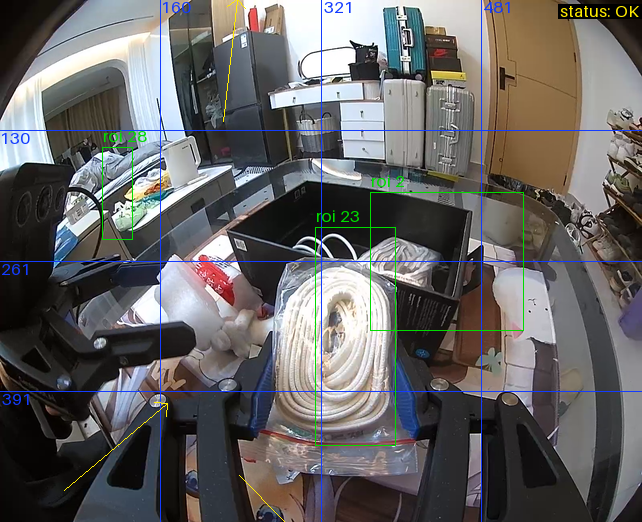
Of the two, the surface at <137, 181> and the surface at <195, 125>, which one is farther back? The surface at <195, 125>.
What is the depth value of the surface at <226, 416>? 0.063 meters.
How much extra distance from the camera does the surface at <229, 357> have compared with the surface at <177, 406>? 0.116 meters.
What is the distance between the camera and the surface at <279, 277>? 0.185 meters.
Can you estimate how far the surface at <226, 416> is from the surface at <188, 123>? 3.328 meters.
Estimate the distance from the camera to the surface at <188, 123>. 2.167 meters.
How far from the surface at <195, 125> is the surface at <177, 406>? 3.231 meters.
